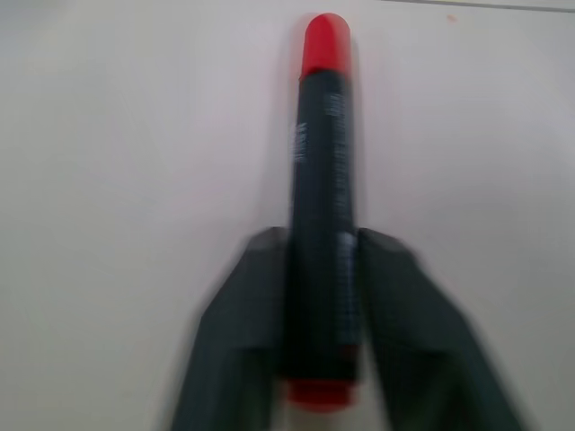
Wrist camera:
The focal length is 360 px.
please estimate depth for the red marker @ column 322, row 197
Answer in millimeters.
94 millimeters

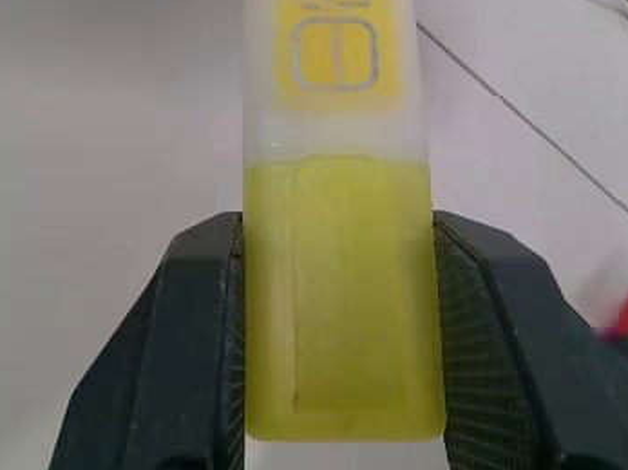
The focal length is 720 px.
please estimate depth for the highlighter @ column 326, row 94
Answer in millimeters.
96 millimeters

